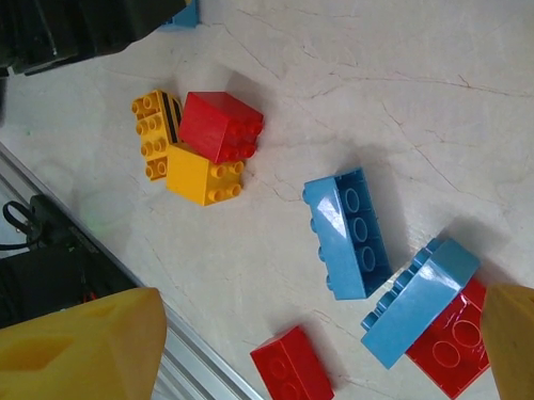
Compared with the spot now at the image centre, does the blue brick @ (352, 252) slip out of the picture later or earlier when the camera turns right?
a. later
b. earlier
a.
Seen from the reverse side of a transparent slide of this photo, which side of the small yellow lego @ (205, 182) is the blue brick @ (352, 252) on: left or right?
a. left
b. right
a.
